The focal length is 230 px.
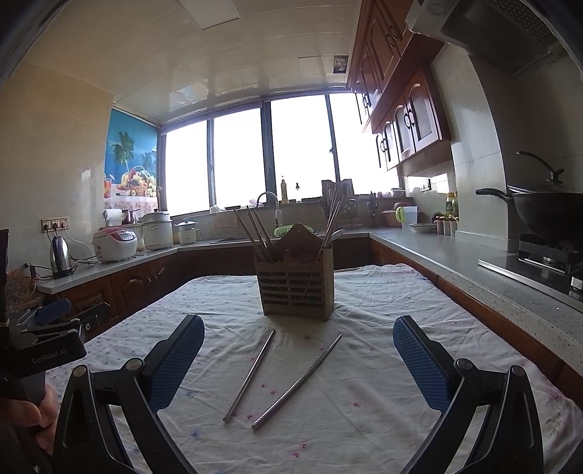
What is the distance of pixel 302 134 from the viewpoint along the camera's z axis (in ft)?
6.654

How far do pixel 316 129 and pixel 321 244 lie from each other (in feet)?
6.221

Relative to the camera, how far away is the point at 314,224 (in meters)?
1.930

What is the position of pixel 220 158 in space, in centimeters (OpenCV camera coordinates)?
(-72.6, -81.0, 215.1)

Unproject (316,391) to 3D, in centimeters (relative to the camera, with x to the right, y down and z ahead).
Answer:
(2.7, 17.2, 21.0)

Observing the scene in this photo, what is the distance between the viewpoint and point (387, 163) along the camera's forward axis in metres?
1.577

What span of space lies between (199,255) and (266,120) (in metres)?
1.436

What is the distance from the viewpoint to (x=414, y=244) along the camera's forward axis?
0.777 meters

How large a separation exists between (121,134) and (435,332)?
252.6 centimetres

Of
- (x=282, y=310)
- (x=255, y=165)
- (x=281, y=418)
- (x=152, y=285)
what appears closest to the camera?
(x=281, y=418)

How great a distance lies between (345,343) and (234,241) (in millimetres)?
1312

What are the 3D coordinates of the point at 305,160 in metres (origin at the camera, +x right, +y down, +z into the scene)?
(0.127, -0.723, 2.048)

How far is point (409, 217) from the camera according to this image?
1280 millimetres

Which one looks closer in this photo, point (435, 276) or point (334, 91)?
point (435, 276)

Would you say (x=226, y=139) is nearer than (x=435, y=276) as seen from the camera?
No

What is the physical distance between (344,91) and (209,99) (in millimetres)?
1359

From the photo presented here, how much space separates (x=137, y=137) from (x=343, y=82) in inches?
83.55

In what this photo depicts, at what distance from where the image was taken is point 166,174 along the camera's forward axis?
2.228 meters

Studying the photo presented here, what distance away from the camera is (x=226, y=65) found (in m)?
1.401

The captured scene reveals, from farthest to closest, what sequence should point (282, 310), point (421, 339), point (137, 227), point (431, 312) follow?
point (137, 227), point (282, 310), point (431, 312), point (421, 339)

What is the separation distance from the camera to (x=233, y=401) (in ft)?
0.649

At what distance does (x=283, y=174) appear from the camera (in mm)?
2087

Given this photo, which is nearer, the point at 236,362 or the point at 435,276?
the point at 236,362
